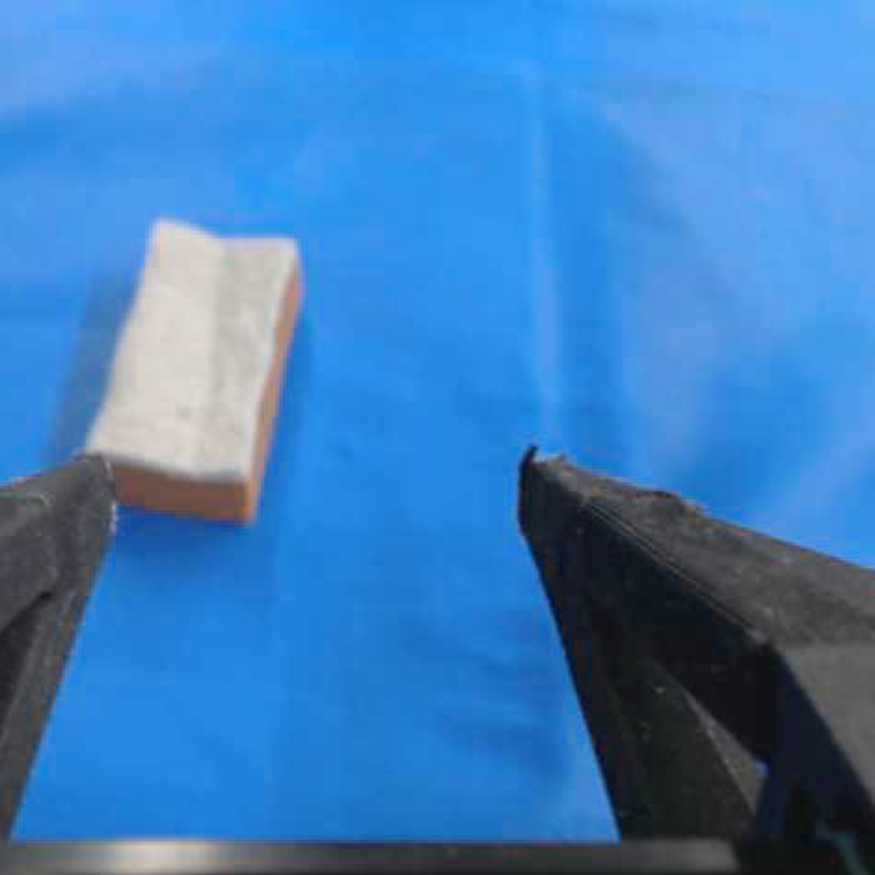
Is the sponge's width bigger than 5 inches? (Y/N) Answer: N
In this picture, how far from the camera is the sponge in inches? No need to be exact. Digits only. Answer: 15
